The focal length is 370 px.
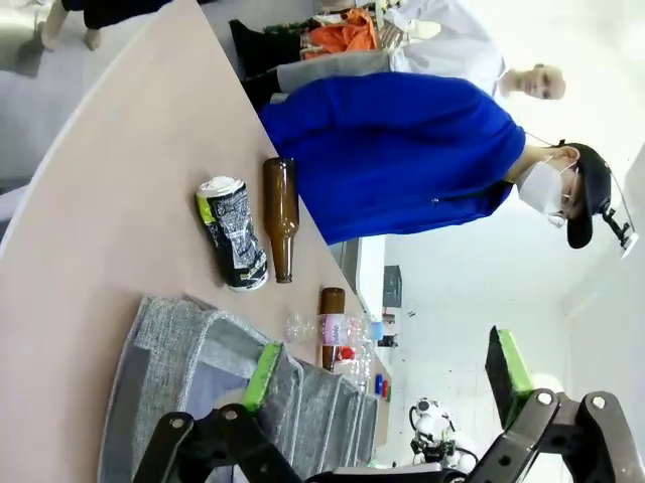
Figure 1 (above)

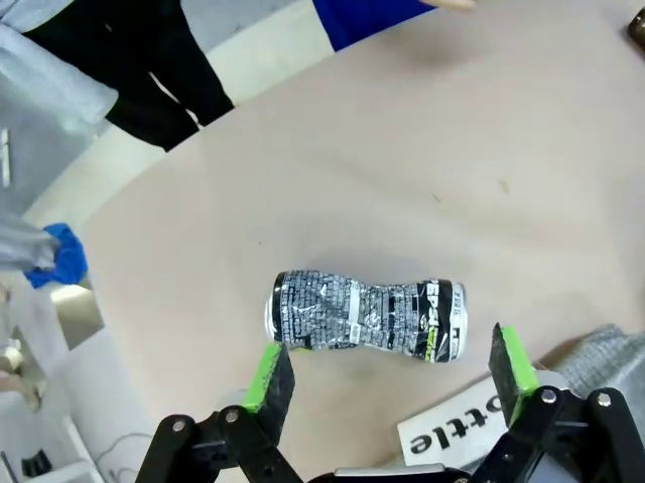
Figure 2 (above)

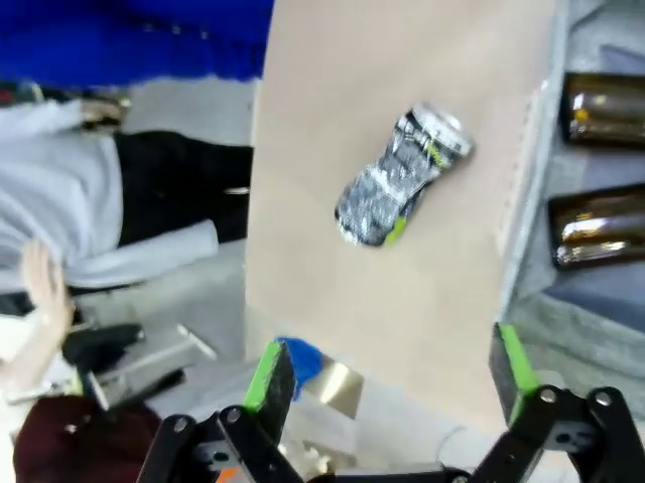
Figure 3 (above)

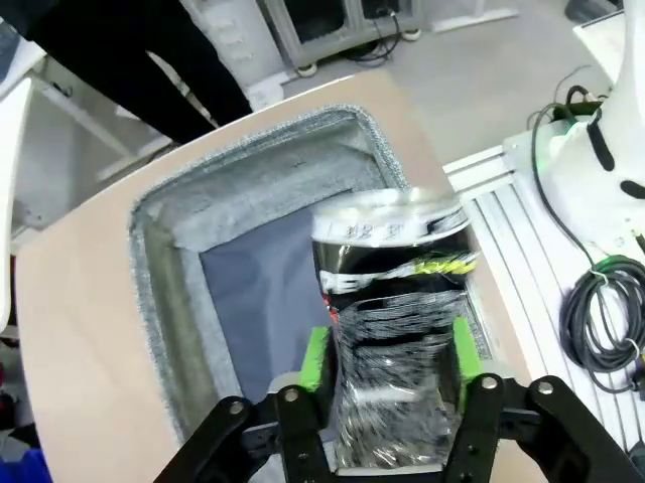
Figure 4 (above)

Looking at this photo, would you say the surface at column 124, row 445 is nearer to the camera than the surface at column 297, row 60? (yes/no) Yes.
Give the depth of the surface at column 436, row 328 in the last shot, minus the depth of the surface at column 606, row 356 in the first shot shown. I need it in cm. -234.8 centimetres.
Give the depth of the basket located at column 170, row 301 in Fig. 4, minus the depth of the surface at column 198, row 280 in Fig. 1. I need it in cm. -9.5 centimetres.
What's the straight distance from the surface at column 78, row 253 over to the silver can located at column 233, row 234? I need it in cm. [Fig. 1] 18.6 centimetres.
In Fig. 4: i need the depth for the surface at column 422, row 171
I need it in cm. 32.6 centimetres.
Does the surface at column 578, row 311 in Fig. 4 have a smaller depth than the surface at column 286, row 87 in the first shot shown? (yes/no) Yes.
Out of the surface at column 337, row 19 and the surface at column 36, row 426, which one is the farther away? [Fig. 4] The surface at column 337, row 19.
